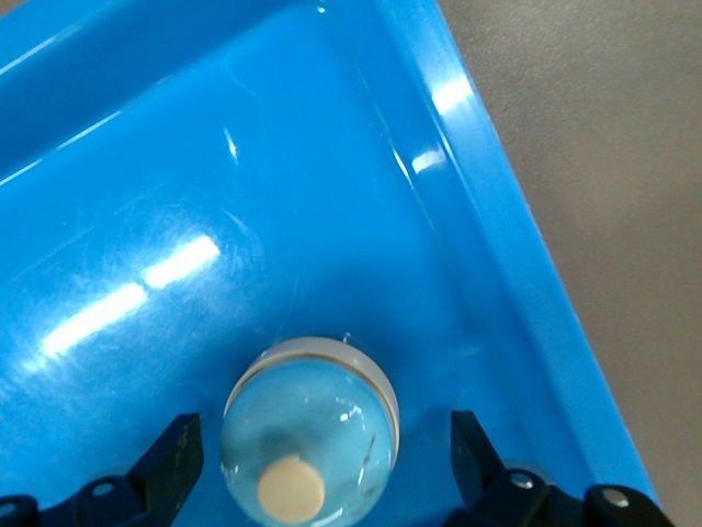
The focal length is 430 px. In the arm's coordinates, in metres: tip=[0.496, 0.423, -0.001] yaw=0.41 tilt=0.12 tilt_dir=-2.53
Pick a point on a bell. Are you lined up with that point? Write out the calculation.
Bell: at (309, 427)
Going straight down, the gripper lands at: (325, 419)
Error right in the picture ≈ 0.002 m
Error up in the picture ≈ 0.018 m
Picture right, in the arm's axes = (cos(yaw), sin(yaw)) = (cos(0.41), sin(0.41)) = (0.917, 0.399)
Picture up, in the arm's axes = (-sin(yaw), cos(yaw)) = (-0.399, 0.917)
Move = error right × picture right + error up × picture up = 0.002 × (0.917, 0.399) + 0.018 × (-0.399, 0.917) = (-0.005, 0.017) m
Goal = tip + move = (0.496, 0.423) + (-0.005, 0.017) = (0.491, 0.440) m
Length of the move = √((-0.005)² + 0.017²) = 0.018 m
Lined up (within 0.02 m)? 0.018 < 0.02, so yes
